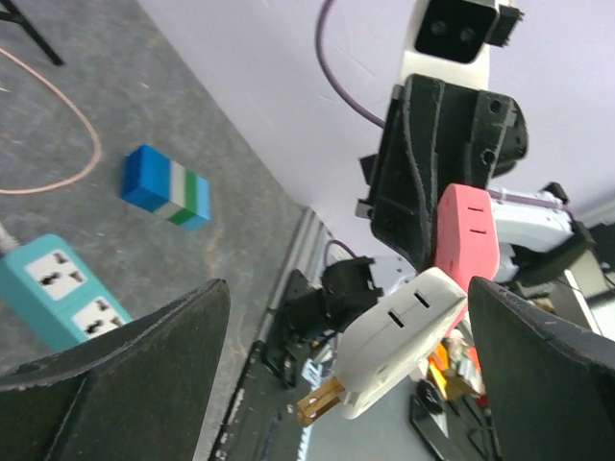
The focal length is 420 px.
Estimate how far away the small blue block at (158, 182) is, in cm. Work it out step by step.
Real size ≈ 10.7 cm
Edges: (123, 167), (210, 206)
Apparent size = √((210 − 123)² + (206 − 167)²) = 95 px
Distance = focal length × real size / apparent size = 420 × 10.7 / 95 = 47.3 cm
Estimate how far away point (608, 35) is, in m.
0.607
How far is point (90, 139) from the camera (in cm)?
45.1
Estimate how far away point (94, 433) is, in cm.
7.0
